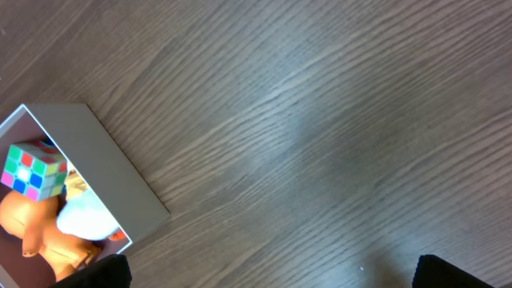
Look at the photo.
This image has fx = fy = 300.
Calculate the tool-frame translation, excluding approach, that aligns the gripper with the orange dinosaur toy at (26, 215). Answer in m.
0.316 meters left and 0.153 meters down.

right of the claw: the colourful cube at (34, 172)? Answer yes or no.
No.

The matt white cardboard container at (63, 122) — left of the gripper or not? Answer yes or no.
Yes.

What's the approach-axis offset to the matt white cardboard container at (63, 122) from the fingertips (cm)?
Around 26.3 centimeters.

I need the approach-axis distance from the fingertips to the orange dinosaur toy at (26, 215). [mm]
Around 249 millimeters.

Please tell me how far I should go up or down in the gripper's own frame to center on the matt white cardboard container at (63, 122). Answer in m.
0.031 meters down.

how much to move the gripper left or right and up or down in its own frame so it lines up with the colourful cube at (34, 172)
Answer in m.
0.293 meters left and 0.095 meters down.

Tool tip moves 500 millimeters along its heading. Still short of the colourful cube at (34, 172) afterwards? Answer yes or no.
No.

